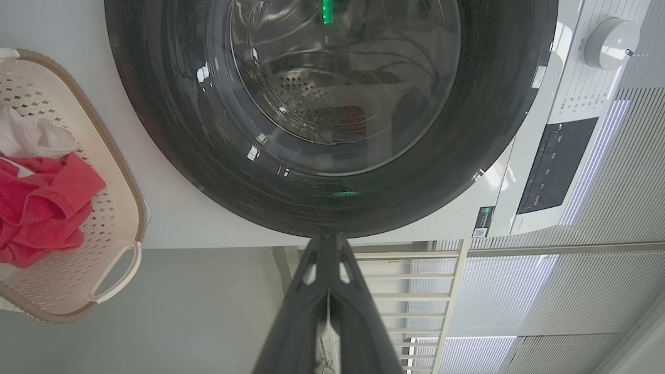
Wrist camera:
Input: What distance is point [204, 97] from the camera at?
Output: approximately 402 mm
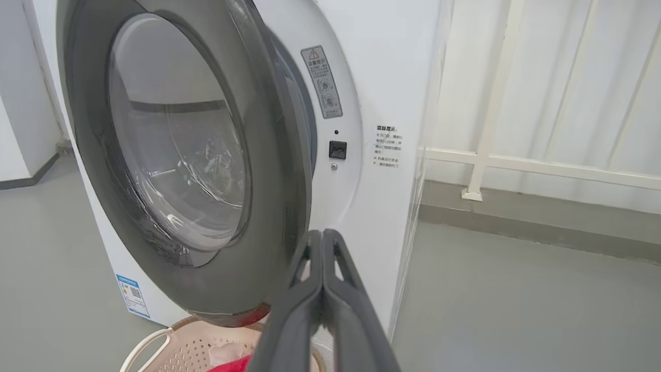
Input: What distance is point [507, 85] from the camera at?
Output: approximately 1204 mm
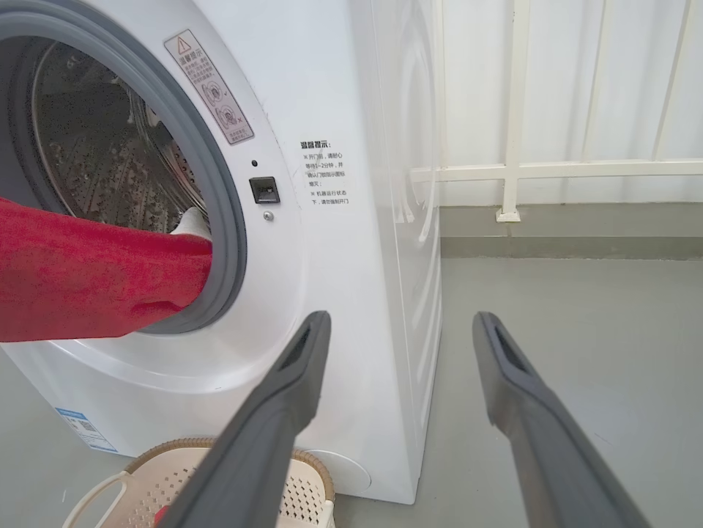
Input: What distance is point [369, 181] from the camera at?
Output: approximately 269 mm
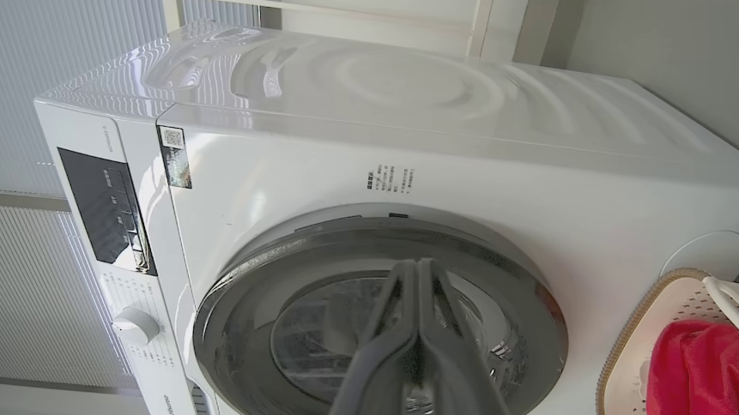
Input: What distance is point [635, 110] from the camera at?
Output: approximately 630 mm
